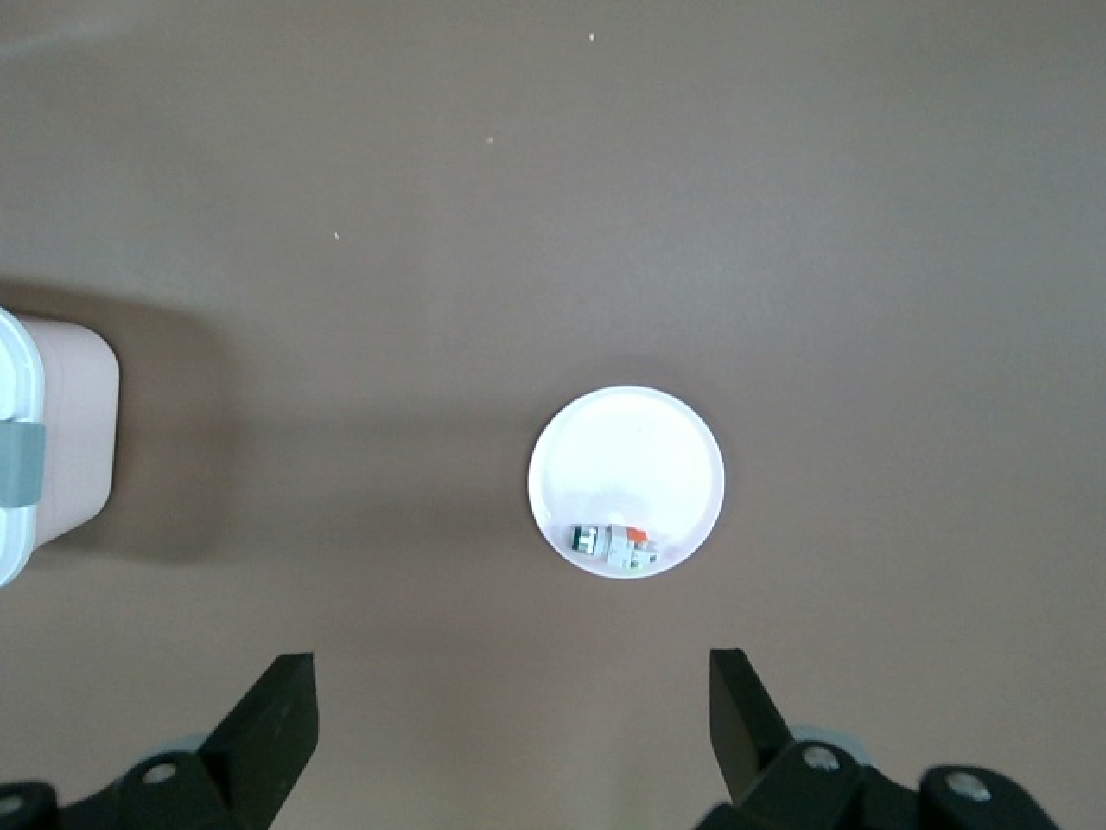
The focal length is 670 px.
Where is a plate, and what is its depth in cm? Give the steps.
Position in the image: (628, 457)
Edges: (529, 482), (723, 482)
Size in the image = 723 − 529 = 194 px
Real size ≈ 18.3 cm
Distance from the camera = focal length × real size ÷ size in the image = 670 × 18.3 ÷ 194 = 63.2 cm
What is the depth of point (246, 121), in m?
0.612
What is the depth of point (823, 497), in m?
0.644
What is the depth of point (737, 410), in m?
0.636
